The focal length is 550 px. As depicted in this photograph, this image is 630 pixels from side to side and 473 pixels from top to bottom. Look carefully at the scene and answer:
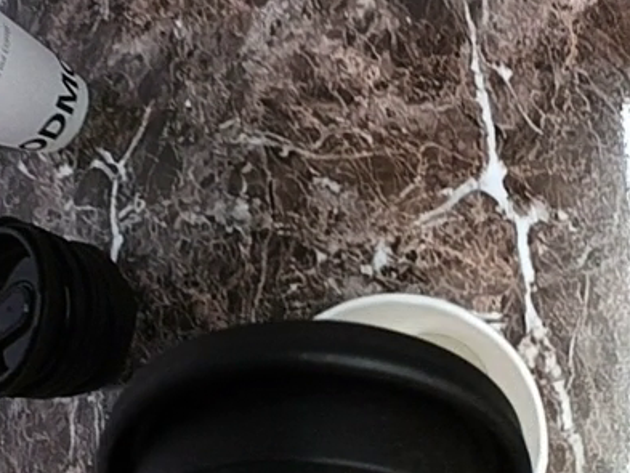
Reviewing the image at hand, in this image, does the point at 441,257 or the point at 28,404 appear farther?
the point at 28,404

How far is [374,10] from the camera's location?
0.290 m

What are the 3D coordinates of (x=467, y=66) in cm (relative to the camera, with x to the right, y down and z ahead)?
(7.9, -8.8, 27.0)

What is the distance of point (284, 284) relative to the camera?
282 mm

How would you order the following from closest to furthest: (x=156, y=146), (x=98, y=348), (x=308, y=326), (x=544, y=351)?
(x=308, y=326)
(x=544, y=351)
(x=98, y=348)
(x=156, y=146)

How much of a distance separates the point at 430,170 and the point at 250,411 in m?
0.209

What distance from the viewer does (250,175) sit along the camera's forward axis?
0.297 m

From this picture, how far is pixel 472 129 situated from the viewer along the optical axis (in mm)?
265

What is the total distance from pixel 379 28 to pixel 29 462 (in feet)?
1.161

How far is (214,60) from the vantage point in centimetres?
31.7

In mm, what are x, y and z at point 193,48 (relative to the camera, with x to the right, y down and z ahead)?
(-75, -116, 323)

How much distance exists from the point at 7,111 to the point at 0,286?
0.101m

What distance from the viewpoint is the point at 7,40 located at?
0.258 meters

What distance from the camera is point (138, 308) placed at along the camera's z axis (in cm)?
30.6

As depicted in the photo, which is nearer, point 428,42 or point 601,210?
point 601,210

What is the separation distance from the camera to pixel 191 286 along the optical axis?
11.74 inches

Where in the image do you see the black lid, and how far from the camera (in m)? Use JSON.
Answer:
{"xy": [313, 406], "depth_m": 0.078}
